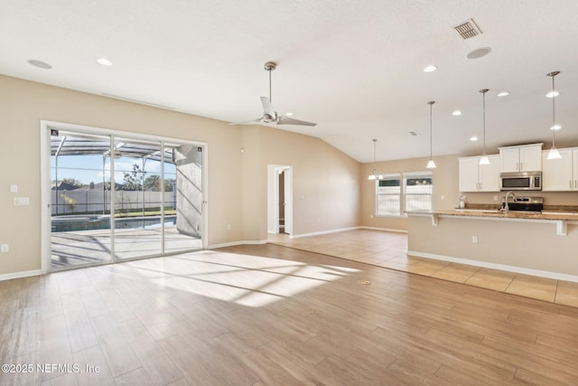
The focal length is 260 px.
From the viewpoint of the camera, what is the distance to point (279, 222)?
29.8 feet

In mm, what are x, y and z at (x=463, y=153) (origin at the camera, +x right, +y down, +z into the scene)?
(5144, -1170, 7746)

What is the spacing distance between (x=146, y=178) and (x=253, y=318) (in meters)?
4.15

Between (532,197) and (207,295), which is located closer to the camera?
(207,295)

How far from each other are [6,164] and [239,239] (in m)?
4.46

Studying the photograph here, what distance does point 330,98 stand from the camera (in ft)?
16.3

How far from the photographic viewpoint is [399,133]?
7.22 m

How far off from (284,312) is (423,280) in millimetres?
2331

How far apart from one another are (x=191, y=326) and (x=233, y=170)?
4.56 metres

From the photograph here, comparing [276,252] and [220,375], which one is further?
[276,252]

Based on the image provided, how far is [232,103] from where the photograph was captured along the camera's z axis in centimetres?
520

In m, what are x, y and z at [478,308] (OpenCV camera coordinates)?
(2.16, 1.32, 3.00)

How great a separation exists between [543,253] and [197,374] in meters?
5.22

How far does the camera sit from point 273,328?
2.58 metres

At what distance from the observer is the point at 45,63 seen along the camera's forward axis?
3.60m

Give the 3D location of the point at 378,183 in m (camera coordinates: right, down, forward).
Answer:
(3.37, -0.37, 9.86)

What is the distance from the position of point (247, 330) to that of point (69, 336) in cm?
164

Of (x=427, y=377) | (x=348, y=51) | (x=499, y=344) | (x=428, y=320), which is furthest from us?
(x=348, y=51)

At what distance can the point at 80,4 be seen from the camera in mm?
2430

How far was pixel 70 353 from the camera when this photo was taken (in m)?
2.18

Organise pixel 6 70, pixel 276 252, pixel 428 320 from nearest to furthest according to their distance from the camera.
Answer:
1. pixel 428 320
2. pixel 6 70
3. pixel 276 252

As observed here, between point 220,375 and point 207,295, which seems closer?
point 220,375

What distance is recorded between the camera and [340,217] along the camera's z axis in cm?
935
